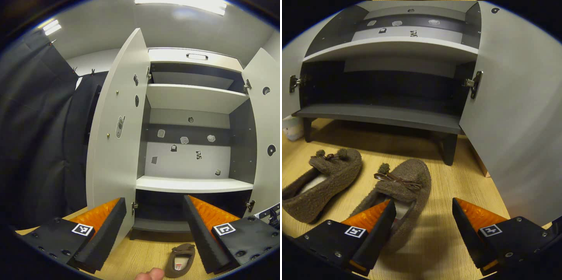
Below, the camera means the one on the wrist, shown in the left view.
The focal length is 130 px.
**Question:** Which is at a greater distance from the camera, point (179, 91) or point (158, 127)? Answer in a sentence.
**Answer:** Point (158, 127) is the farther one.

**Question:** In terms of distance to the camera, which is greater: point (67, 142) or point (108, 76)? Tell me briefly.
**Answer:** Probably point (67, 142).

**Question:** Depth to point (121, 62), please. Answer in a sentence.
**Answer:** It's roughly 24.7 cm from the lens.

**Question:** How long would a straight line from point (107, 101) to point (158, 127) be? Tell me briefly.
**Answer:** Close to 61.2 cm.

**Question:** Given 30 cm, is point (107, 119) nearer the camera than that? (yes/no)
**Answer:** yes

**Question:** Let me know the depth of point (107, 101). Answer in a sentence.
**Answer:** That's 21.8 cm.

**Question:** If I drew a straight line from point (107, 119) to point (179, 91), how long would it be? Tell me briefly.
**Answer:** roughly 48.3 cm

